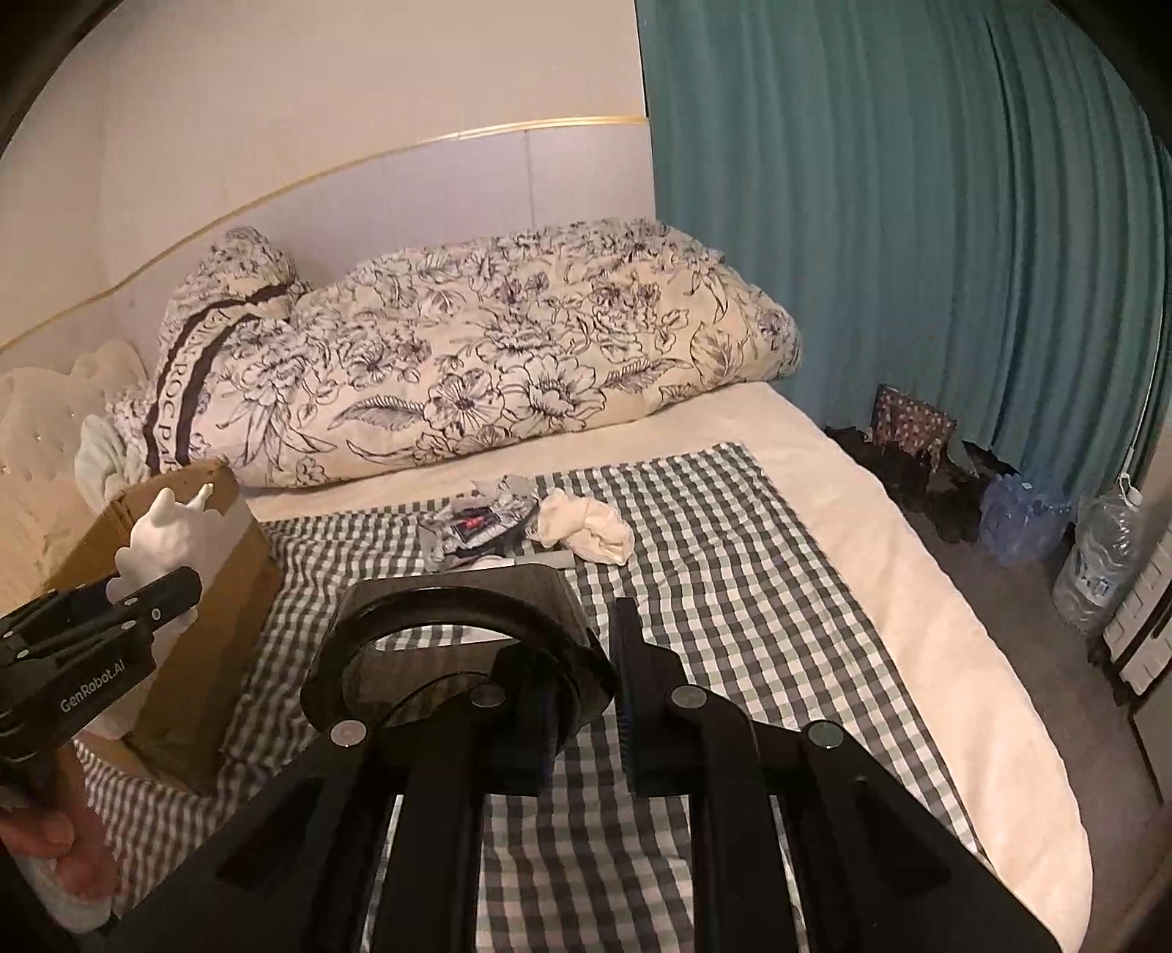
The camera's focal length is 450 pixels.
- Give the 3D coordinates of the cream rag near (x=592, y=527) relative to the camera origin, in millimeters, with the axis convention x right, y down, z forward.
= [6, 30, 392]
